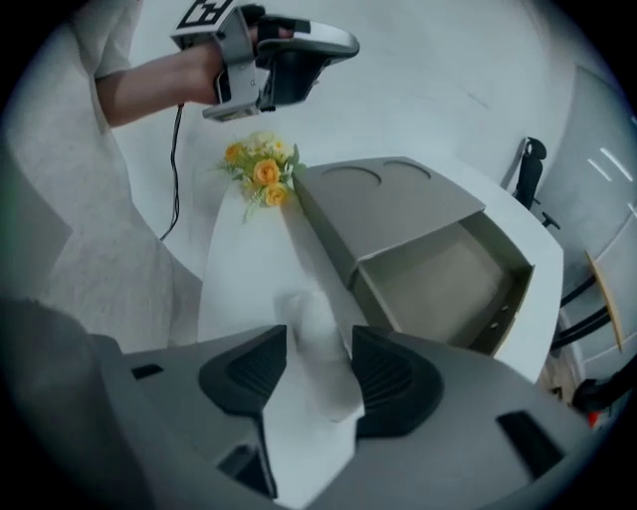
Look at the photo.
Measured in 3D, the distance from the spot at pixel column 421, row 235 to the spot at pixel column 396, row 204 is 47 millimetres.
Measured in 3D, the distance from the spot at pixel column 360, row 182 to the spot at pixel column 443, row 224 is 108 millimetres.
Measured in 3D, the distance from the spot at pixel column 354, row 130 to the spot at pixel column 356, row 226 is 365 millimetres.
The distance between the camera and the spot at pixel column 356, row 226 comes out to 131 millimetres.
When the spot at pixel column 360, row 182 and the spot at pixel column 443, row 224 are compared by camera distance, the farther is the spot at pixel column 360, row 182.
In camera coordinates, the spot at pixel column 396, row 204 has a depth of 148 millimetres.
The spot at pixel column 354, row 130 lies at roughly 326 millimetres from the camera.
